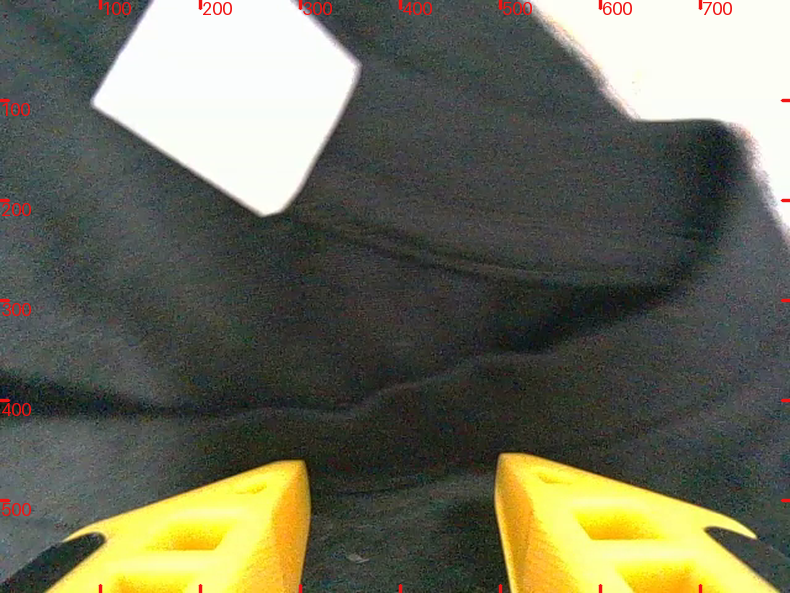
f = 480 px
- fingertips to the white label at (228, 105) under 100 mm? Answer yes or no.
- yes
